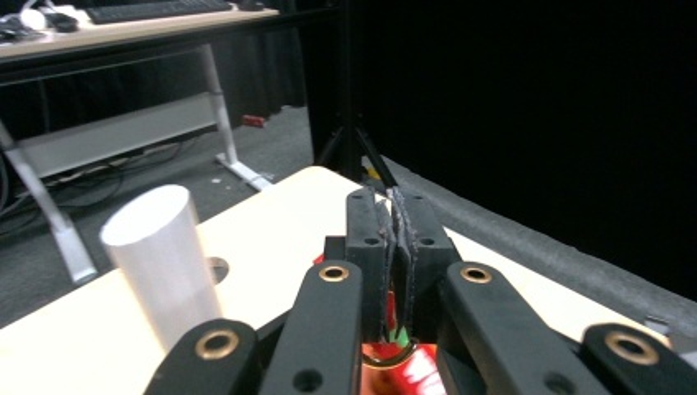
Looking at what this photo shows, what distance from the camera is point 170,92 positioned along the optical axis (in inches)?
70.94

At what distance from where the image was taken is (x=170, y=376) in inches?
1.94

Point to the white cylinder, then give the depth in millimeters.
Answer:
(160, 254), 79 millimeters

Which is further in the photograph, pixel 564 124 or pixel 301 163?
pixel 301 163

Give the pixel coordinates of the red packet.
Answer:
[398, 371]

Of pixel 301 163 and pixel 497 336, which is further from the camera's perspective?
pixel 301 163

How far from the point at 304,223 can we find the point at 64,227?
1.363 metres

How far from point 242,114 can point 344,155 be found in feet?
3.559

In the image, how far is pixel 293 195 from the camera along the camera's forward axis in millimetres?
532

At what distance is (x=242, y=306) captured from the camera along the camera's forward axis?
0.371m

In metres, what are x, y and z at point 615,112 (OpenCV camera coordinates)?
(0.536, -0.168, 0.703)

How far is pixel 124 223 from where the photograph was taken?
0.265 ft

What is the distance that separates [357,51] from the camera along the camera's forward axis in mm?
1146

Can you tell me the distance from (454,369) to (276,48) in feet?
7.624

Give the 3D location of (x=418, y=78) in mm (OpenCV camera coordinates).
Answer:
(208, -345, 1033)

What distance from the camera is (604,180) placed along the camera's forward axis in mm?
762

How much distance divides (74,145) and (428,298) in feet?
5.372

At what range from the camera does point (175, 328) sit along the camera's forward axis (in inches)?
3.63

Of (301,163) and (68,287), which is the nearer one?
(68,287)
